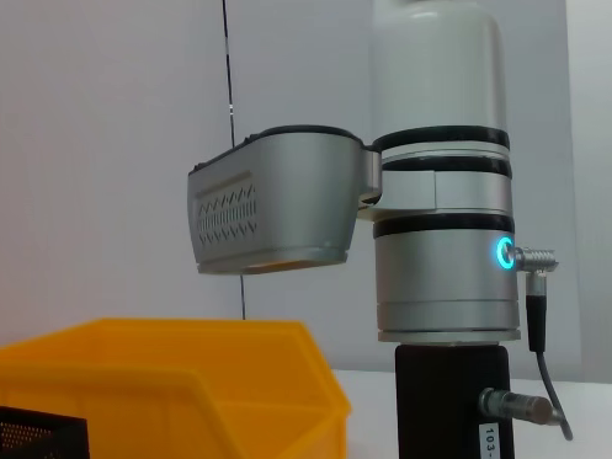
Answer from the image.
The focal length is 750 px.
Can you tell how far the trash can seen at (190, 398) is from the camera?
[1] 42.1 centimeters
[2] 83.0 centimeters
[1] 42.1 centimeters
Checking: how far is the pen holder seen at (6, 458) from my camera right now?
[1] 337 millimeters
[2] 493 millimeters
[1] 337 millimeters
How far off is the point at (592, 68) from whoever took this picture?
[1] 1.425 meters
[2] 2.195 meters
[2] 2.195 meters
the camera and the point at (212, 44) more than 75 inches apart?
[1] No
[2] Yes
[1] No
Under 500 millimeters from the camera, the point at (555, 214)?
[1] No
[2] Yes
[1] No
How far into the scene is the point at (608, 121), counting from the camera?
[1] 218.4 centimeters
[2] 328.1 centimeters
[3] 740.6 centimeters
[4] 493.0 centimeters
[1] 218.4 centimeters
